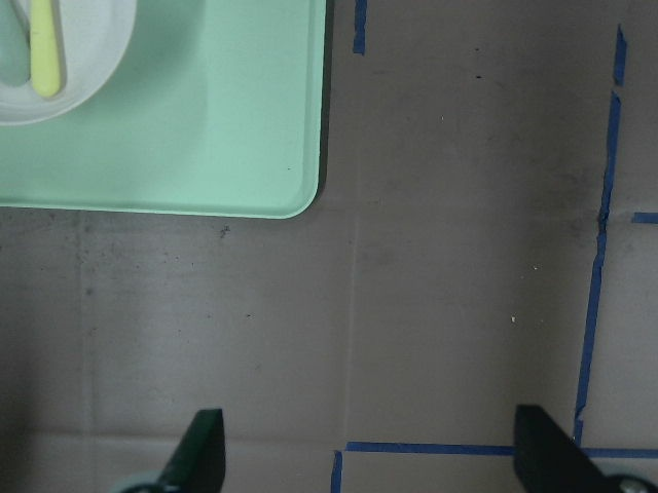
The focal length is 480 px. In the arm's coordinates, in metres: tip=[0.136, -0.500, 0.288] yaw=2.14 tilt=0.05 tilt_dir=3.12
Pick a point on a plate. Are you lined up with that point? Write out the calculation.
Plate: pixel (97, 26)
Spot straight below the gripper: (338, 290)
Error right in the image ≈ -0.202 m
Error up in the image ≈ 0.239 m
Image right, in the arm's axes = (cos(yaw), sin(yaw)) = (cos(2.14), sin(2.14)) = (-0.539, 0.842)
Image up, in the arm's axes = (-sin(yaw), cos(yaw)) = (-0.842, -0.539)
Move = error right × image right + error up × image up = -0.202 × (-0.539, 0.842) + 0.239 × (-0.842, -0.539) = (-0.092, -0.299) m
Target = tip + move = (0.136, -0.500) + (-0.092, -0.299) = (0.044, -0.799) m
Length of the move = √((-0.092)² + (-0.299)²) = 0.313 m
Lined up (within 0.02 m)? 0.313 ≥ 0.02, so no
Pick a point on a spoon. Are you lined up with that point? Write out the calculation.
Spoon: pixel (44, 50)
Spot straight below the gripper: (338, 290)
Error right in the image ≈ -0.246 m
Error up in the image ≈ 0.217 m
Image right, in the arm's axes = (cos(yaw), sin(yaw)) = (cos(2.14), sin(2.14)) = (-0.539, 0.842)
Image up, in the arm's axes = (-sin(yaw), cos(yaw)) = (-0.842, -0.539)
Move = error right × image right + error up × image up = -0.246 × (-0.539, 0.842) + 0.217 × (-0.842, -0.539) = (-0.050, -0.324) m
Target = tip + move = (0.136, -0.500) + (-0.050, -0.324) = (0.086, -0.824) m
Length of the move = √((-0.050)² + (-0.324)²) = 0.328 m
Lined up (within 0.02 m)? 0.328 ≥ 0.02, so no
